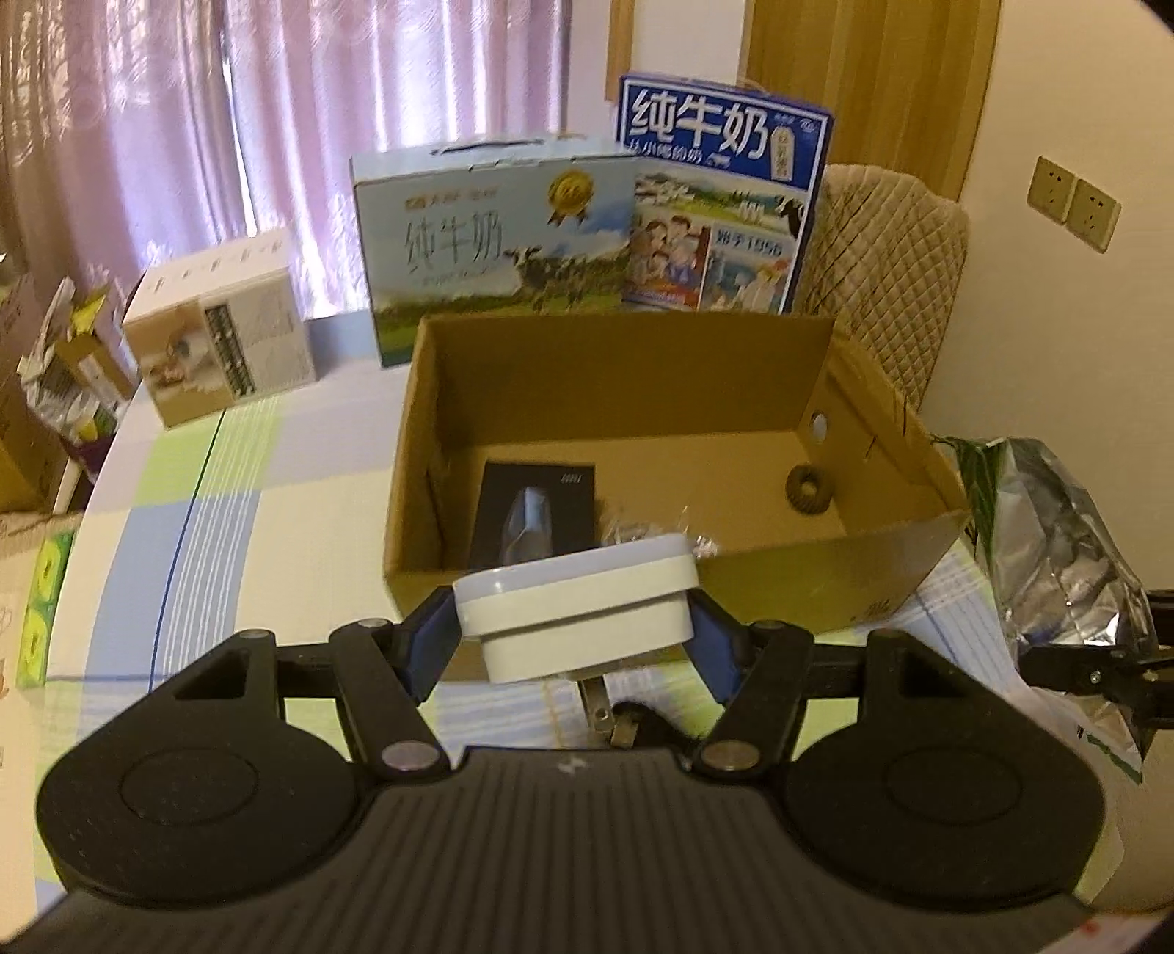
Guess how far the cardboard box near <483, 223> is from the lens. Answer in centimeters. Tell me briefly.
The cardboard box near <483, 223> is at a depth of 46.7cm.
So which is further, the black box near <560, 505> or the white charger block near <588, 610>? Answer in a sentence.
From the camera's viewpoint, the farther of the black box near <560, 505> and the white charger block near <588, 610> is the black box.
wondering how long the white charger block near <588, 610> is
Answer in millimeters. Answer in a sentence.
The real-world length of the white charger block near <588, 610> comes to approximately 53mm.
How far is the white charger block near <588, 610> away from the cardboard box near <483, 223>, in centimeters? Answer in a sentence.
The vector from the white charger block near <588, 610> to the cardboard box near <483, 223> has a length of 44.0cm.
